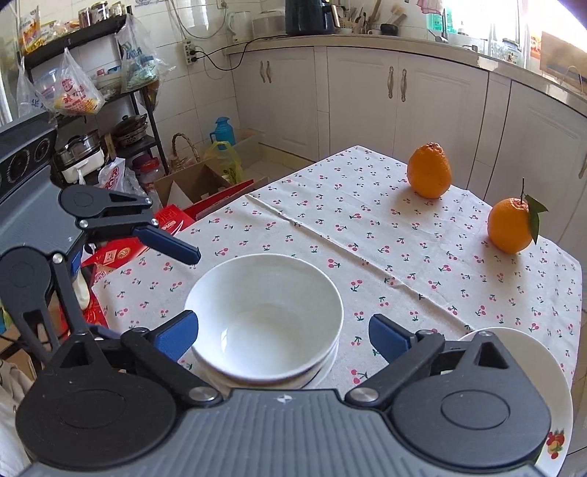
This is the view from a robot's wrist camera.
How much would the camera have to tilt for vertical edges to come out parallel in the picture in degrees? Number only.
41
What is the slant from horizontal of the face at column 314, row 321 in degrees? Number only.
45
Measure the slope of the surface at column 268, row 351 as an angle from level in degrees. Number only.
4
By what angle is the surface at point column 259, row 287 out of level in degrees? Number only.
48
